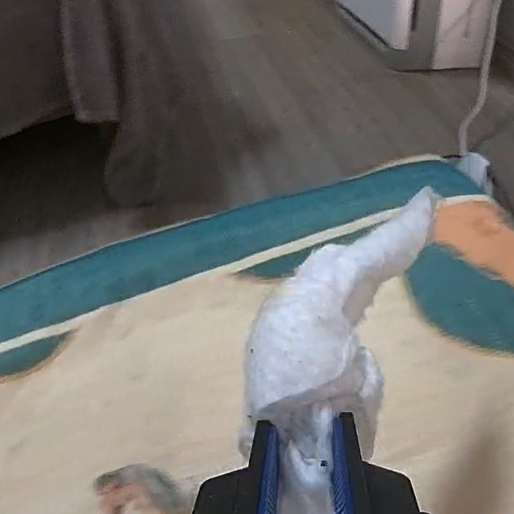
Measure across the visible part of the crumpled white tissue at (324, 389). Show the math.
Physical size ≈ 3.6 cm
Edge pixels: (243, 370), (381, 404)
Apparent size = sqrt((381 - 243)^2 + (404 - 370)^2) = 142 px
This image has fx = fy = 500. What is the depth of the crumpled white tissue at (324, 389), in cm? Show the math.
Distance = focal length * physical size / apparent size = 500 * 3.6 / 142 = 12.7 cm
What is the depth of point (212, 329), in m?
0.287
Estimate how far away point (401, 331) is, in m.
0.288
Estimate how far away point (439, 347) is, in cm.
28.1
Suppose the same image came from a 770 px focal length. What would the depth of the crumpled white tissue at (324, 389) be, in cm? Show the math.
Distance = focal length * physical size / apparent size = 770 * 3.6 / 142 = 19.5 cm
